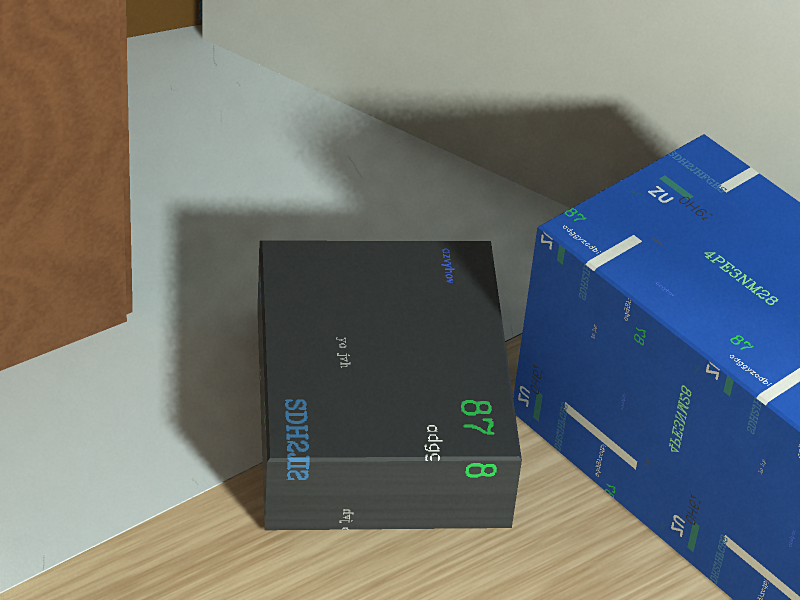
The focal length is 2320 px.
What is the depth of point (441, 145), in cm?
77.4
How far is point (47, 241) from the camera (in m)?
0.665
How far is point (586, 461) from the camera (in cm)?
66.9
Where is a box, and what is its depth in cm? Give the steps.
Position in the image: (384, 387)
Edges: (260, 385), (510, 383)
Size in pixels = √((510 − 260)² + (385 − 383)²) = 250 px
Physical size ≈ 7.1 cm
Distance = focal length × physical size / size in pixels = 2320 × 7.1 / 250 = 65.9 cm
